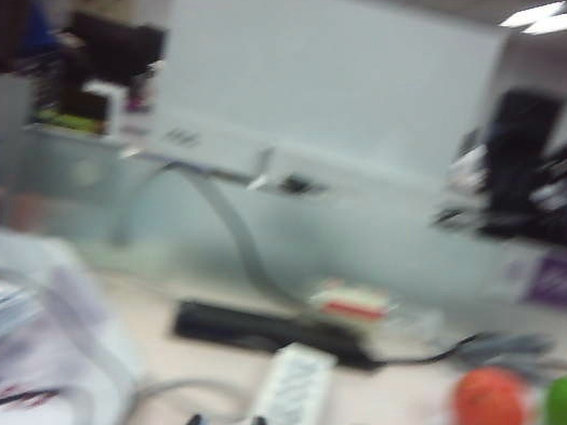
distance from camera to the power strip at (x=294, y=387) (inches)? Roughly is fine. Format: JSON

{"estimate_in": 18}

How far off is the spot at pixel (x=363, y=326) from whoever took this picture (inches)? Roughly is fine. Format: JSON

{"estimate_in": 27}

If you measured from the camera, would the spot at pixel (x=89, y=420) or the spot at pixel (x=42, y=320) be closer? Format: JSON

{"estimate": "spot at pixel (x=89, y=420)"}

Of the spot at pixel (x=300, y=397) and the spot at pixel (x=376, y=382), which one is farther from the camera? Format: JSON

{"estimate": "spot at pixel (x=376, y=382)"}

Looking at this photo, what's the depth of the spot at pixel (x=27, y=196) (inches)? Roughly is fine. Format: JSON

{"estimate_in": 26}

